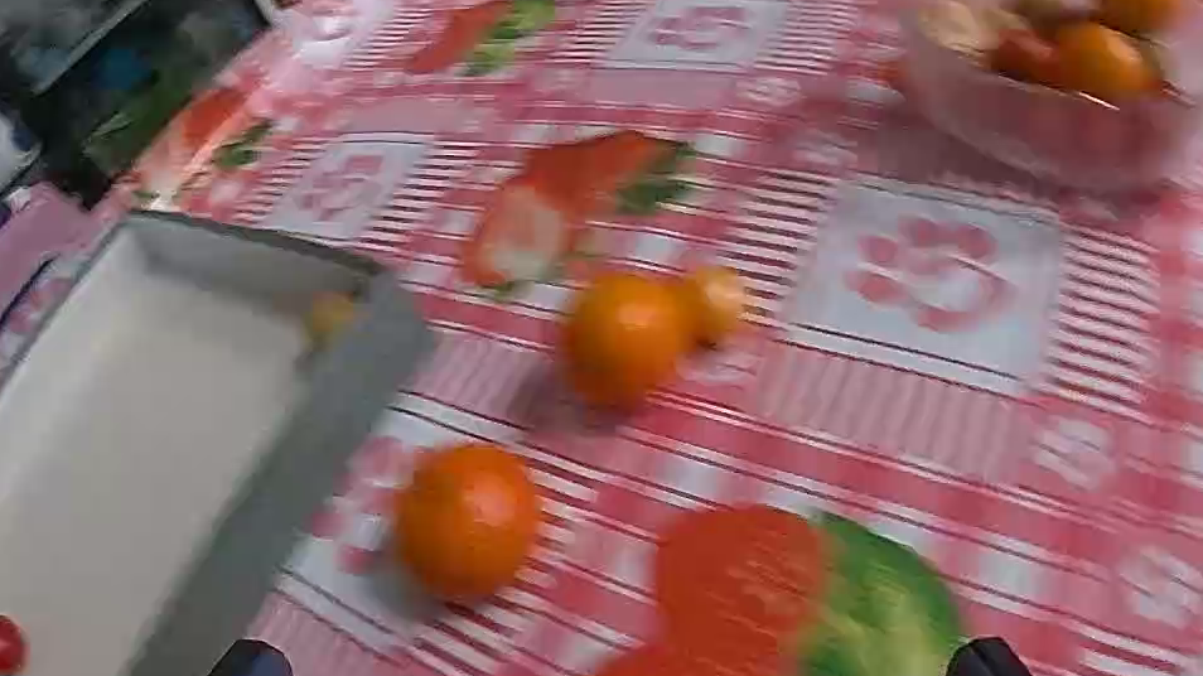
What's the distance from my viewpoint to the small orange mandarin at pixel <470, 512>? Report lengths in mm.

~171 mm

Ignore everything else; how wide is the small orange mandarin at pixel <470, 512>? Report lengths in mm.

~34 mm

